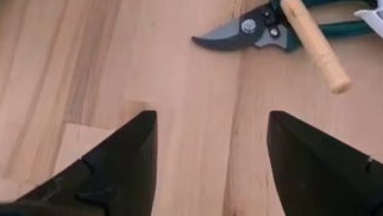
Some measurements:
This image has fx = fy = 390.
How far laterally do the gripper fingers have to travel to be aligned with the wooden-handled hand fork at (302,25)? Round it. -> Best guess: 8cm right.
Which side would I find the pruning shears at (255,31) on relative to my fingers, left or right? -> Easy: right.
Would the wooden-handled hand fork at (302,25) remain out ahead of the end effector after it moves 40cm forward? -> no
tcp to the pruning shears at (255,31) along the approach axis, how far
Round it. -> About 22cm.
